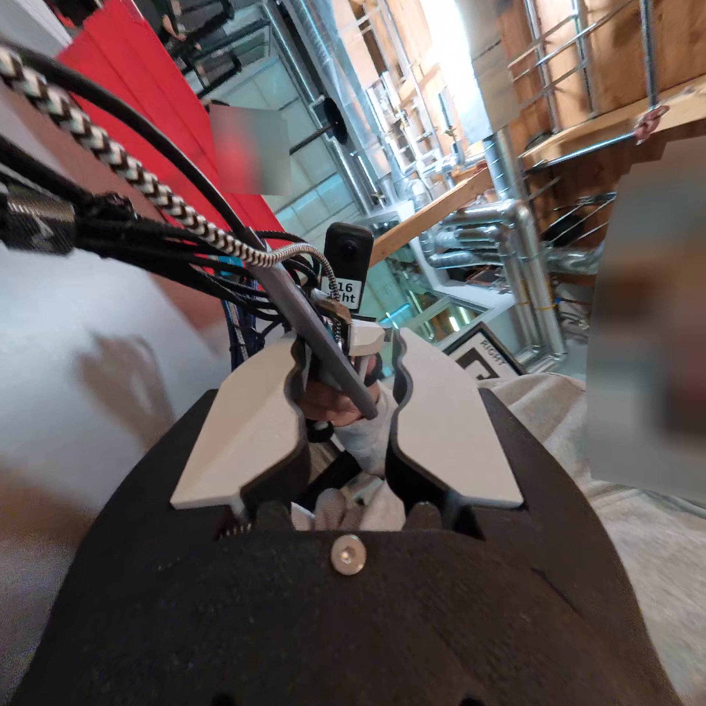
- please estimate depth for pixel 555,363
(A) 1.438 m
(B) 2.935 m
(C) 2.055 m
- (B) 2.935 m
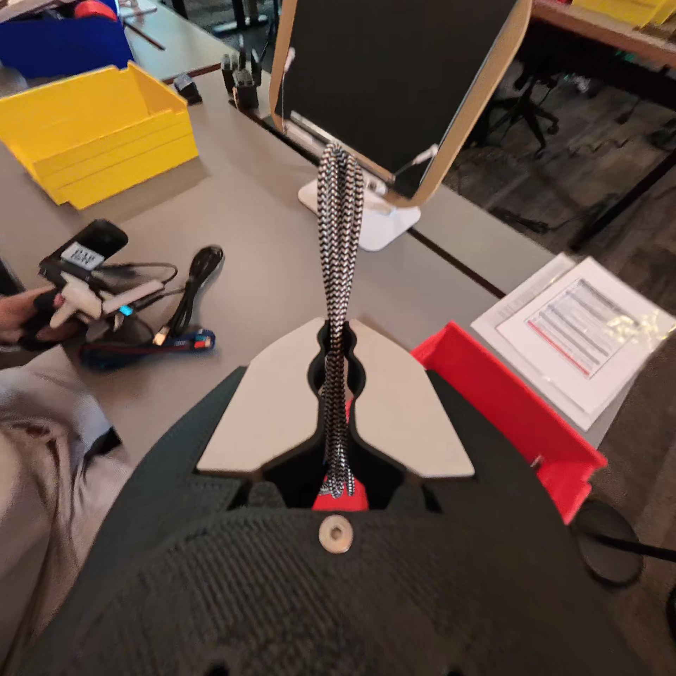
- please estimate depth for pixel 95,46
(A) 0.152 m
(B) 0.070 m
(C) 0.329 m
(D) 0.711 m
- (D) 0.711 m
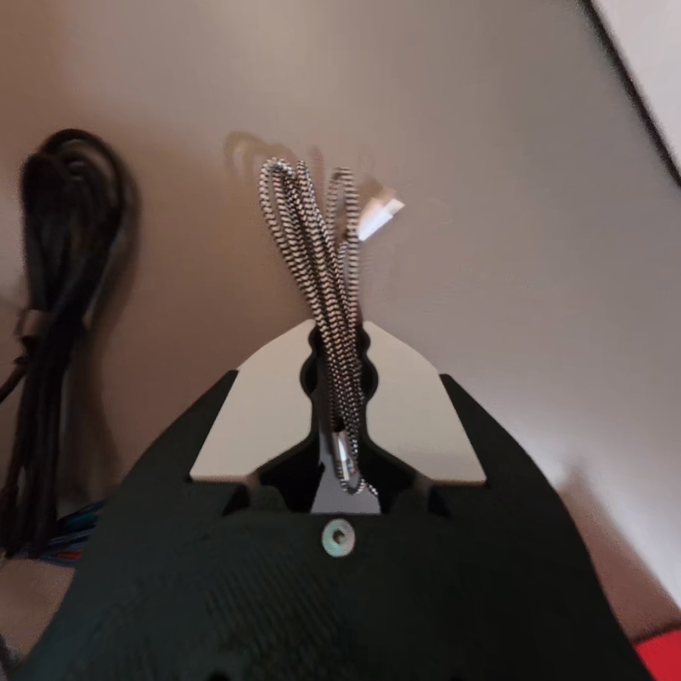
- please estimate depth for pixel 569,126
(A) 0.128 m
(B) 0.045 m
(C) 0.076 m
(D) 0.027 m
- (A) 0.128 m
